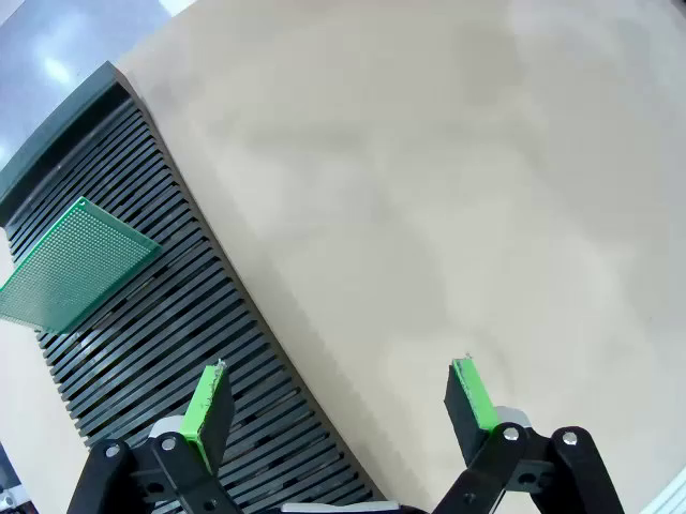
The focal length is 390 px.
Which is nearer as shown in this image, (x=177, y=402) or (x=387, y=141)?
(x=177, y=402)

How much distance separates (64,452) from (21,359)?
3.50 inches

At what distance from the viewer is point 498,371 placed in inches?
8.97

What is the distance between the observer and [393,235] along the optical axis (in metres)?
0.246

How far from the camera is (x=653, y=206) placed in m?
0.232

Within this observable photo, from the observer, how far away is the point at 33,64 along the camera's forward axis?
1417 mm

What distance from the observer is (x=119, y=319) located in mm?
232

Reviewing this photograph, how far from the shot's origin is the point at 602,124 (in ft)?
0.800

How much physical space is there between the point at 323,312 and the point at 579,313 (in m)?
0.173

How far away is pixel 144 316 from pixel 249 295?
0.239 ft

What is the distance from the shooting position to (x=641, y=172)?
0.236 metres

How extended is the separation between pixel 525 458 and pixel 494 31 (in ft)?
1.013

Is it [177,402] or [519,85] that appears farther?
[519,85]

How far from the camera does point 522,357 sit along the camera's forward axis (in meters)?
0.228

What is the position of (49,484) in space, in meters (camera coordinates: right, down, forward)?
(-0.257, 0.195, 0.228)

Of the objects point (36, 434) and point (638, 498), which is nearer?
point (638, 498)

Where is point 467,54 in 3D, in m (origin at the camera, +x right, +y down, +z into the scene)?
(0.097, -0.162, 0.260)
